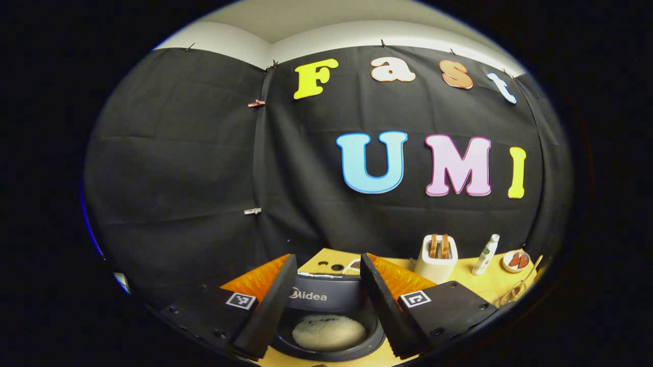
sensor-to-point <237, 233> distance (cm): 78.6
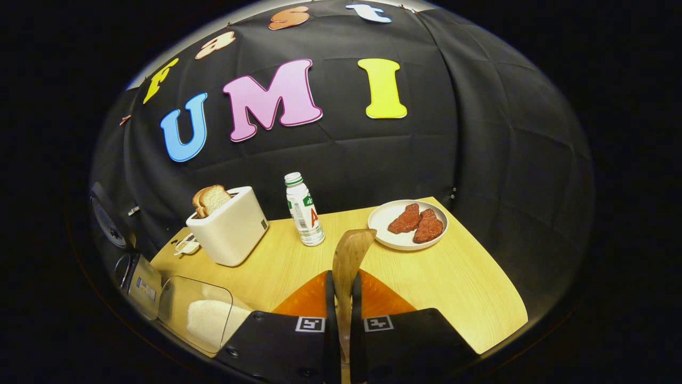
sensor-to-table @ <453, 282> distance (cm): 21.5
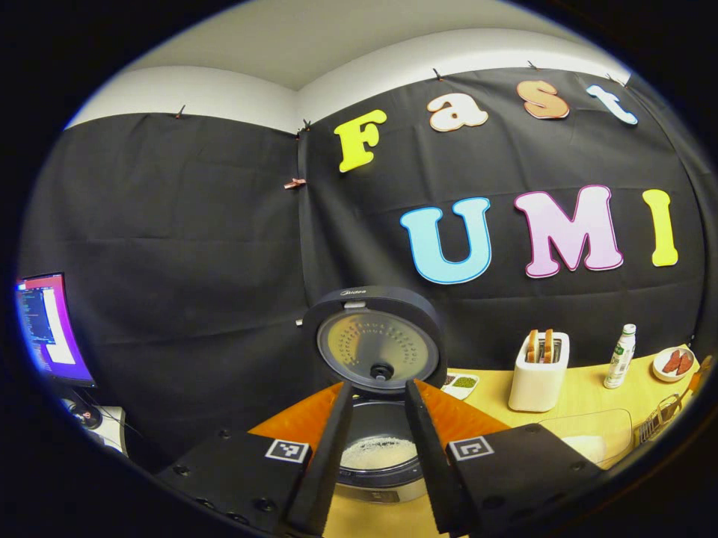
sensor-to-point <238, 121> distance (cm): 88.8
